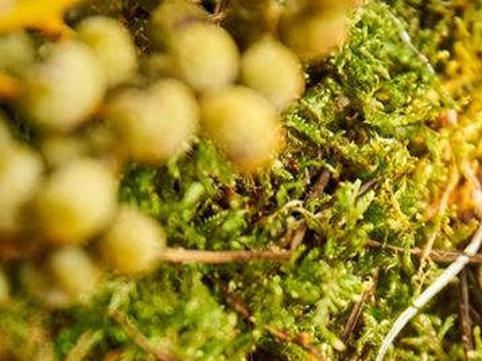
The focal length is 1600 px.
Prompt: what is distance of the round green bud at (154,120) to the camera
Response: 17.1 centimeters.

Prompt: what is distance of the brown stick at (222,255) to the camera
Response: 19.3 centimeters.

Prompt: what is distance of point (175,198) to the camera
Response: 19.2 centimeters.

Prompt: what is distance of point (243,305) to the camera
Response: 19.7 centimeters.

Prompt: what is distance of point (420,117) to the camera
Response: 21.5 centimeters.

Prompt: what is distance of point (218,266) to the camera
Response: 19.6 centimeters.

